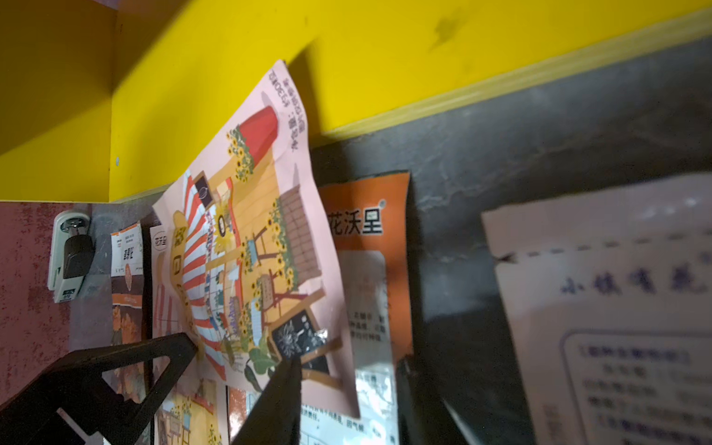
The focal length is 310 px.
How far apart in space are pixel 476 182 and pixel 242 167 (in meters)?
0.099

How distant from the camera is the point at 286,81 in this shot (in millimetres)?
113

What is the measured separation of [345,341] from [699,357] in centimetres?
8.1

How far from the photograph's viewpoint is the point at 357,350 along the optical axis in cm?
11.5

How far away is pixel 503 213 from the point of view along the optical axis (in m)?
0.079

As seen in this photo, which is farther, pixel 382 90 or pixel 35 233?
pixel 35 233

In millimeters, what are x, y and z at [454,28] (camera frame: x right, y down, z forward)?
(26, -49, 83)

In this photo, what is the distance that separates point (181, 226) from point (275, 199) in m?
0.108

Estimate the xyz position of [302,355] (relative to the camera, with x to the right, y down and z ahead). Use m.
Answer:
(-0.020, 0.045, 0.118)

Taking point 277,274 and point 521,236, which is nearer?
point 521,236

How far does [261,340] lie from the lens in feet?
0.443

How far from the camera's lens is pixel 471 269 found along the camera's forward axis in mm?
92

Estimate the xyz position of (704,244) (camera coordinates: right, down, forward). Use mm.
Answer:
(65, 4, 62)

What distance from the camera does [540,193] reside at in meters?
0.080

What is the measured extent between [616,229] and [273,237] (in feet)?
0.346

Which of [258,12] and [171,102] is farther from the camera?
[171,102]

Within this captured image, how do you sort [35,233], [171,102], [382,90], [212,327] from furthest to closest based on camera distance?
1. [35,233]
2. [171,102]
3. [212,327]
4. [382,90]

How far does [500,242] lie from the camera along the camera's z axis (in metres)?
0.081

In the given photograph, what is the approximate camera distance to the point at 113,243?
0.331 meters

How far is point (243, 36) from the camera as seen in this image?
0.148 metres

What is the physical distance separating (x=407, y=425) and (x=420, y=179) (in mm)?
63

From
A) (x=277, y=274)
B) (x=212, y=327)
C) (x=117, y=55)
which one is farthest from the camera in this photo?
(x=117, y=55)

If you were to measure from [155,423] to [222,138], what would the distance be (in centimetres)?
22.1
